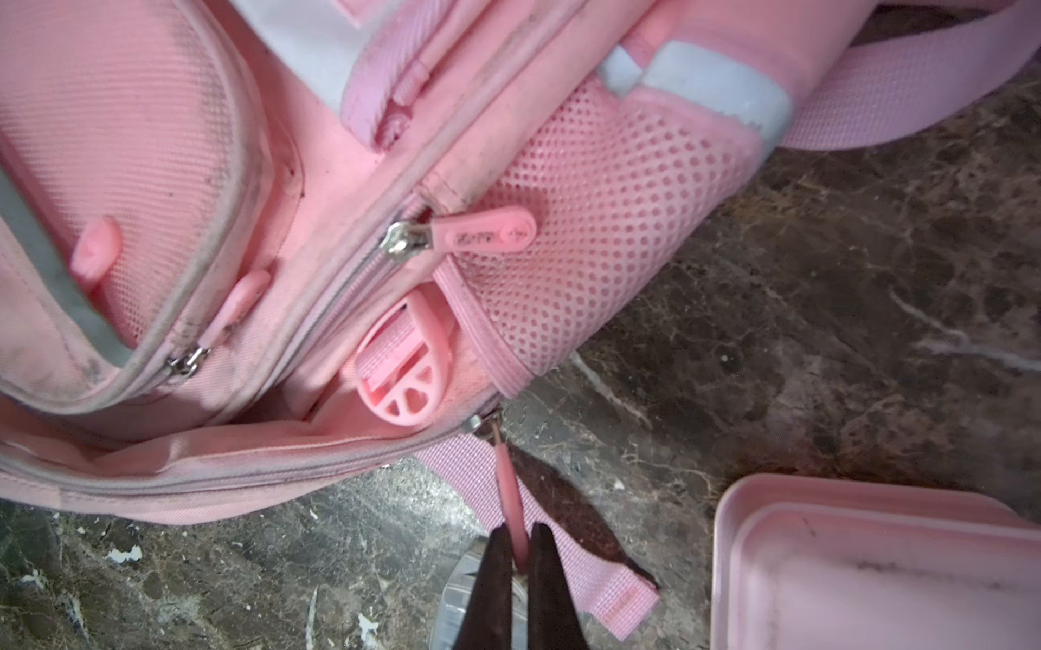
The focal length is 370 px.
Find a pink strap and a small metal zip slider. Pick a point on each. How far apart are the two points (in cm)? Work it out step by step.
Pink strap: at (894, 84), depth ≈ 10.5 cm
Small metal zip slider: at (493, 231), depth ≈ 8.4 cm
Offset across the image ≈ 12.3 cm
Depth offset = 10.5 - 8.4 = 2.1 cm
Total distance = sqrt(offset across the image^2 + depth offset^2) = sqrt(12.3^2 + 2.1^2) = 12.5 cm
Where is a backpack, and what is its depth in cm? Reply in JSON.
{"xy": [334, 208], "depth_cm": 9.8}
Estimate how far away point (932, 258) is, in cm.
12.0
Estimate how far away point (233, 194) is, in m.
0.102
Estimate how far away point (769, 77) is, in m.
0.069
